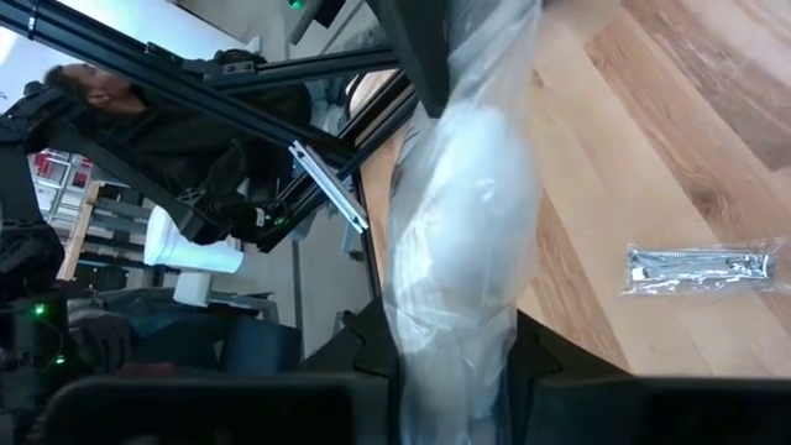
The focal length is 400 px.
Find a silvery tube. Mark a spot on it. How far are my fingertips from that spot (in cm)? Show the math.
Where the fingertips would meet: at (434, 292), depth ≈ 10.9 cm
Silvery tube: at (698, 267), depth ≈ 26.3 cm
Forward = object depth - fingertip depth = 26.3 - 10.9 = 15.4 cm
Right of the fingertips ≈ 19.1 cm
Down from the fingertips ≈ 1.0 cm
Straight-line distance = sqrt(forward^2 + right^2 + down^2) = sqrt(15.4^2 + 19.1^2 + 1.0^2) = 24.6 cm
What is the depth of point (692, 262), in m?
0.266
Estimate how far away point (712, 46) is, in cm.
29.4
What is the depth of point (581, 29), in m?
0.381
